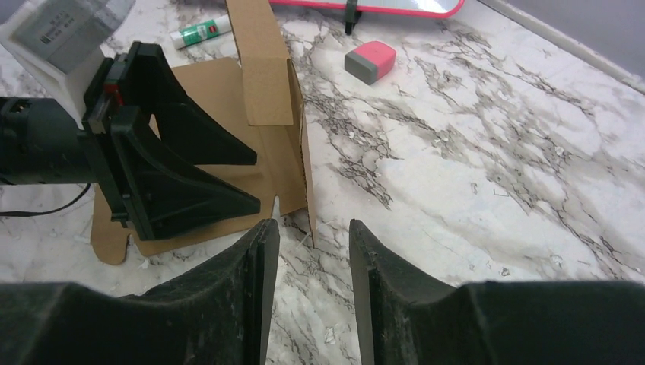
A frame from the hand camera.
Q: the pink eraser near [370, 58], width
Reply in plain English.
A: Width-wise, the pink eraser near [370, 58] comes in at 56 mm.
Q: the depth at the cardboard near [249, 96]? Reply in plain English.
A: Relative to the camera, the cardboard near [249, 96] sits at a depth of 153 mm.
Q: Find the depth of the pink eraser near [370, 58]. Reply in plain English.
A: The pink eraser near [370, 58] sits 372 mm from the camera.
